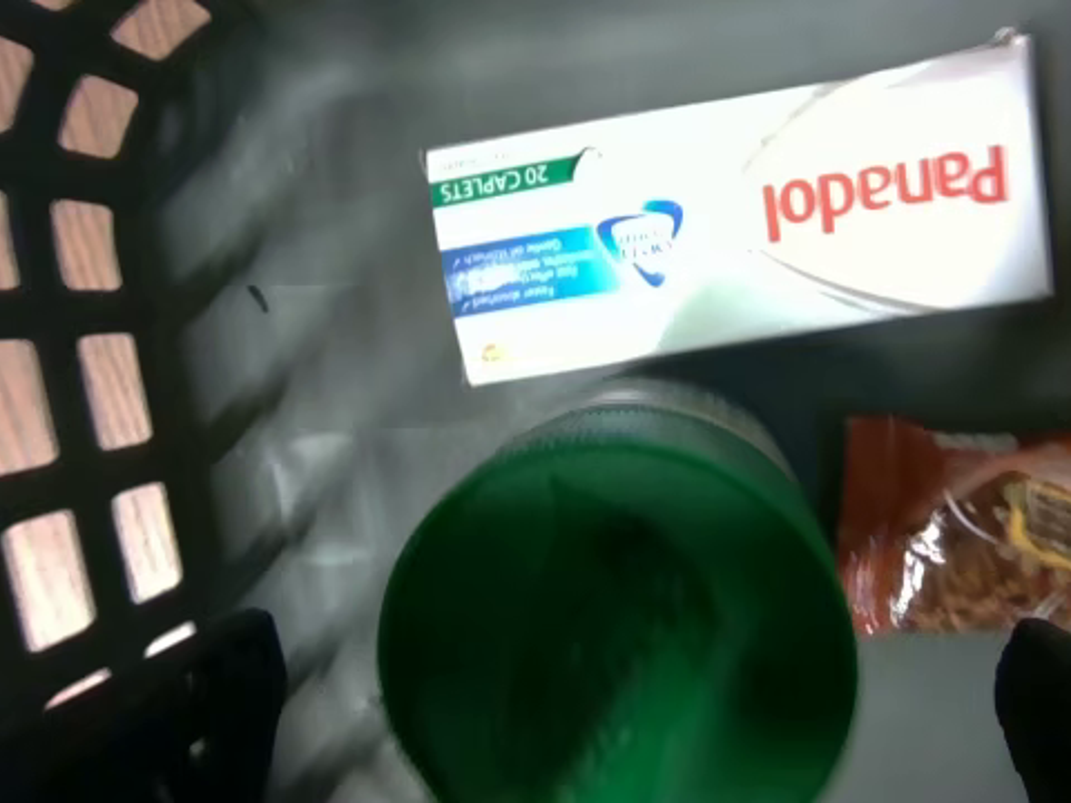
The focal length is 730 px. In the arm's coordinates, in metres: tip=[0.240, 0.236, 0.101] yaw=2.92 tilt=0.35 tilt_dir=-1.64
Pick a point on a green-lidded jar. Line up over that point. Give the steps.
Green-lidded jar: pixel (621, 639)
Going straight down, the gripper lands at: (635, 658)
Error right in the image ≈ -0.001 m
Error up in the image ≈ 0.005 m
Image right, in the arm's axes = (cos(yaw), sin(yaw)) = (cos(2.92), sin(2.92)) = (-0.976, 0.220)
Image up, in the arm's axes = (-sin(yaw), cos(yaw)) = (-0.220, -0.976)
Move = error right · image right + error up · image up = -0.001 · (-0.976, 0.220) + 0.005 · (-0.220, -0.976) = (0.000, -0.005) m
New position = tip + move = (0.240, 0.236) + (0.000, -0.005) = (0.240, 0.231) m
Distance to move = √(0.000² + (-0.005)²) = 0.005 m
Lined up to begin with (within 0.02 m)? 0.005 < 0.02, so yes
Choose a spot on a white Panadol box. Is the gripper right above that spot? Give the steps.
White Panadol box: pixel (828, 204)
Going straight down, the gripper lands at: (635, 658)
Error right in the image ≈ 0.034 m
Error up in the image ≈ 0.067 m
Image right, in the arm's axes = (cos(yaw), sin(yaw)) = (cos(2.92), sin(2.92)) = (-0.976, 0.220)
Image up, in the arm's axes = (-sin(yaw), cos(yaw)) = (-0.220, -0.976)
Move = error right · image right + error up · image up = 0.034 · (-0.976, 0.220) + 0.067 · (-0.220, -0.976) = (-0.048, -0.058) m
New position = tip + move = (0.240, 0.236) + (-0.048, -0.058) = (0.192, 0.178) m
Distance to move = √((-0.048)² + (-0.058)²) = 0.075 m
Lined up (within 0.02 m)? 0.075 ≥ 0.02, so no
